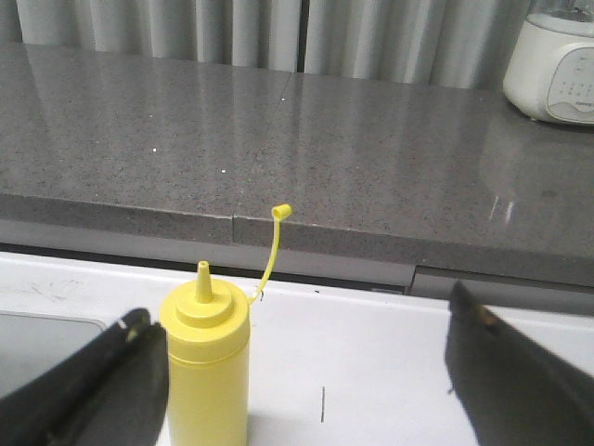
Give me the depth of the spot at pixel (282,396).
43.9 cm, roughly.
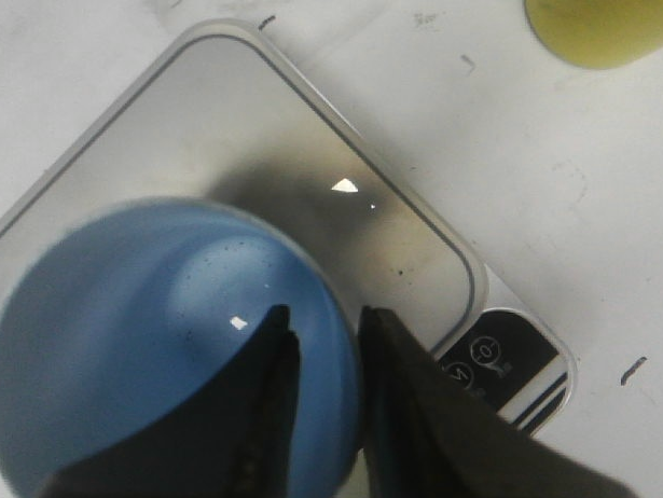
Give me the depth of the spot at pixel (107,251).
12.8 cm, roughly.
